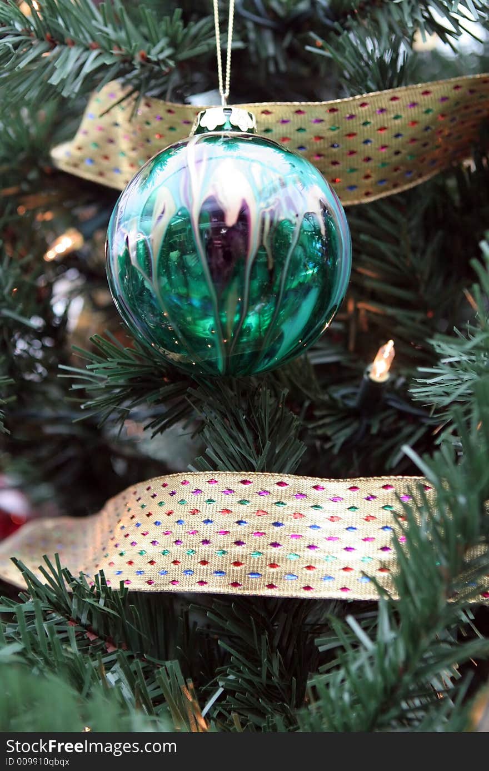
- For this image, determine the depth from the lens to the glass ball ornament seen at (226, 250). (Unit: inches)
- Roughly 10.7 in.
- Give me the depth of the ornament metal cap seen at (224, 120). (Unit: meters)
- About 0.302 m from the camera.
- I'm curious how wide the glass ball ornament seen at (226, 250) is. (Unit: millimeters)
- The glass ball ornament seen at (226, 250): about 70 mm.
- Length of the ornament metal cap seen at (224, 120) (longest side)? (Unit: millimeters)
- It comes to about 19 mm.
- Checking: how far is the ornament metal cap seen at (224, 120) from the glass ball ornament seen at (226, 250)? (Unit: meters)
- They're about 0.053 m apart.
